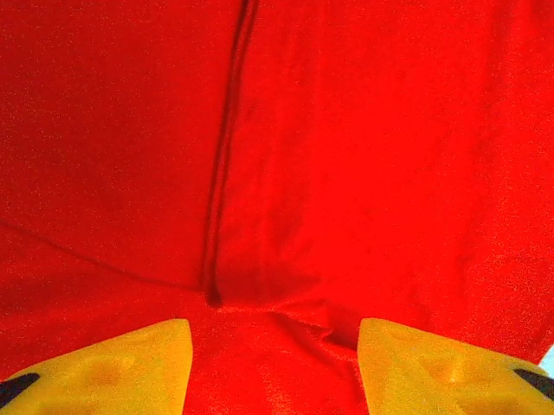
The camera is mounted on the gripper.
[request] Tell me how the hand must move, in its own frame, to be at the red cloth at [372, 136].
A: 50 mm to the right, 31 mm down, 100 mm forward
B: 50 mm to the right, 31 mm up, 100 mm forward
C: 50 mm to the left, 31 mm up, 100 mm forward
D: 50 mm to the left, 31 mm down, 100 mm forward
[reply] B
